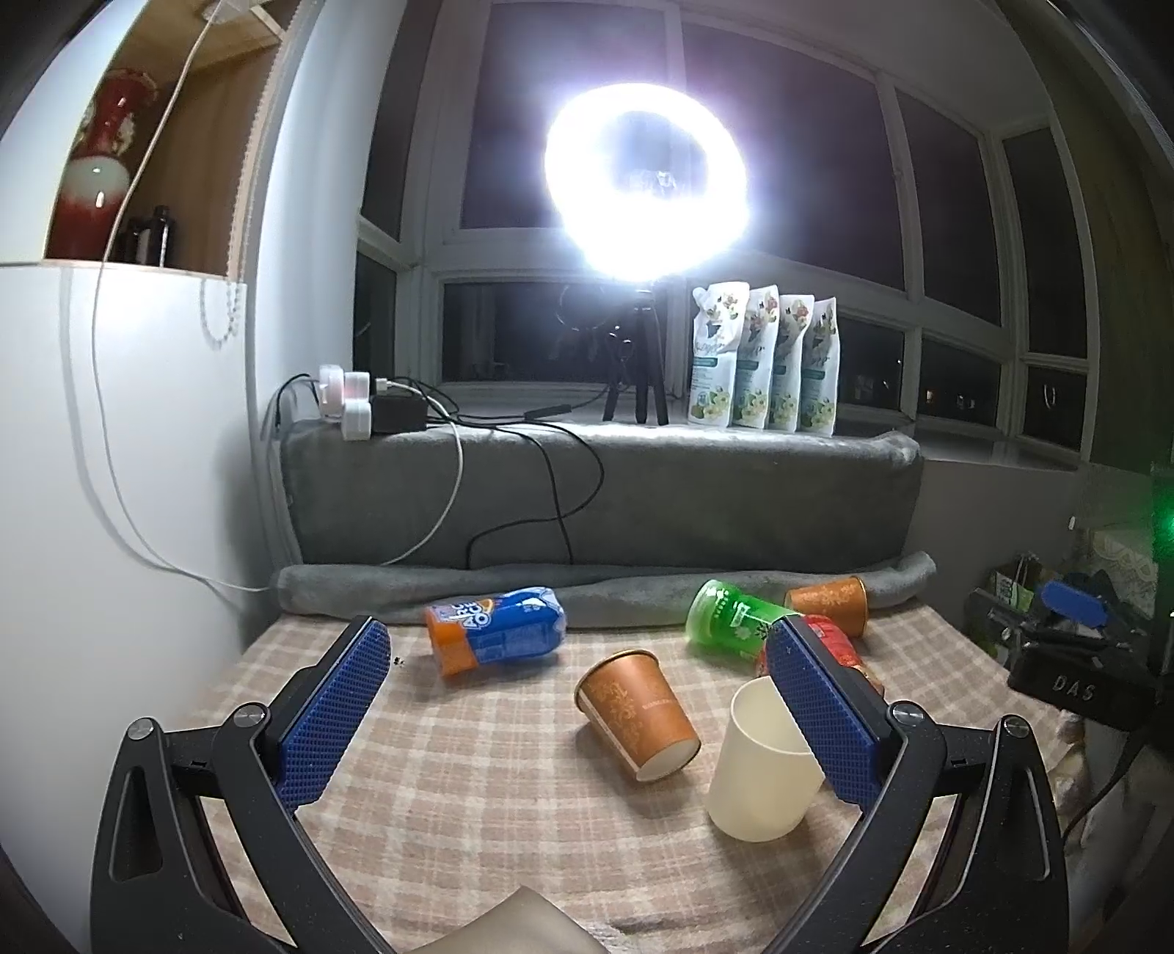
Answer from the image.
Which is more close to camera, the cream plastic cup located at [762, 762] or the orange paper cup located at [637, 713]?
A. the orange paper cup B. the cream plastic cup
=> B
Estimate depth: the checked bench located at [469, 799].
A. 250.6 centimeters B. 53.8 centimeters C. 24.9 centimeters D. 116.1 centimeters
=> C
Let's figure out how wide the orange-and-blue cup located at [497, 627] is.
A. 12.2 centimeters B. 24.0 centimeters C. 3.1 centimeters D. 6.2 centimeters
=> D
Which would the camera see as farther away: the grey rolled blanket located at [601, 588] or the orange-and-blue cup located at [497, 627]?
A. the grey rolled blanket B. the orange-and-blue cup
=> A
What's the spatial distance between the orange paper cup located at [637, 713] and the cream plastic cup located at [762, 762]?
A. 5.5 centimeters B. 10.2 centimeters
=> B
